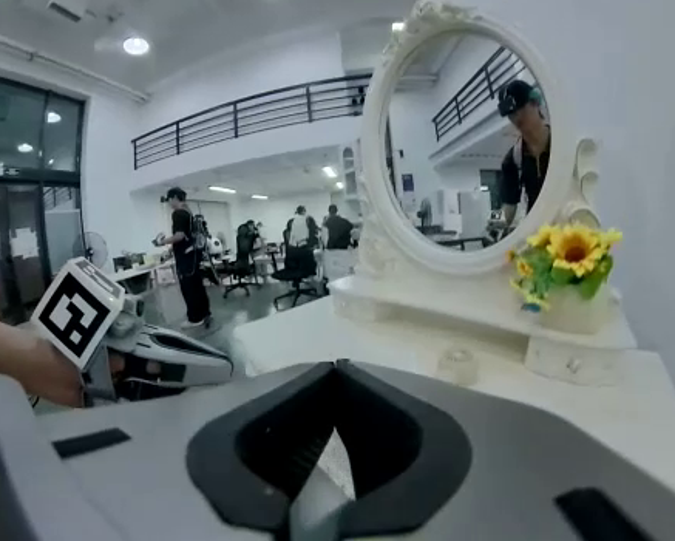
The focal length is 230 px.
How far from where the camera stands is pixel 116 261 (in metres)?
3.523

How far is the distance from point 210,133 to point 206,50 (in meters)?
2.014

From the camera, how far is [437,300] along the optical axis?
0.510 metres

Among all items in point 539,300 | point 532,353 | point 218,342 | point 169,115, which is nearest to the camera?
point 539,300

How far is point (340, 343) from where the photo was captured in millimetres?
550

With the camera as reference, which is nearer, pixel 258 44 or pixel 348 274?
pixel 348 274

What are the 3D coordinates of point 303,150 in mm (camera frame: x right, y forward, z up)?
(-599, 3779, 2106)

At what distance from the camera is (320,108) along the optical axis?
3.606 meters

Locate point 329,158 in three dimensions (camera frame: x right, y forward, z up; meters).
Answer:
(-0.143, 4.138, 2.126)

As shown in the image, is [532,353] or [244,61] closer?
[532,353]

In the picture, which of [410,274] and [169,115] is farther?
[169,115]

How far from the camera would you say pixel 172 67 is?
351.8 centimetres

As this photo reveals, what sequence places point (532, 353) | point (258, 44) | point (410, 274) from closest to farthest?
point (532, 353) < point (410, 274) < point (258, 44)

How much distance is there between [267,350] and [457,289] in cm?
47.9

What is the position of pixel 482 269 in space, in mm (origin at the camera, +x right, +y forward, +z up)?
(323, 476, -3)

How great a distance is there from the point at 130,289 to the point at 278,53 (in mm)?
4890

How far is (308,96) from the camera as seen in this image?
11.655ft

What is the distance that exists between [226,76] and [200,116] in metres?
1.022

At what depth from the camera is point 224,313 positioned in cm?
291.8

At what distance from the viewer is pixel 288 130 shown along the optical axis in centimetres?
372.0

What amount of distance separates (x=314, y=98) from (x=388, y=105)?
4021 mm

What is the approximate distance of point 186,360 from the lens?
189 millimetres

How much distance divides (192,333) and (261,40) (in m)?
5.512
